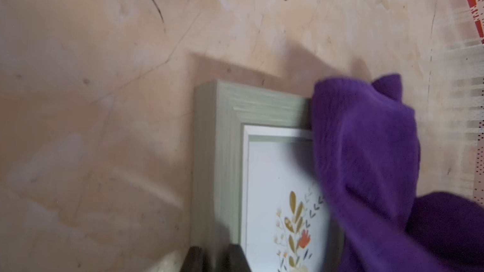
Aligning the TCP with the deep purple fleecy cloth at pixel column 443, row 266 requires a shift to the right.
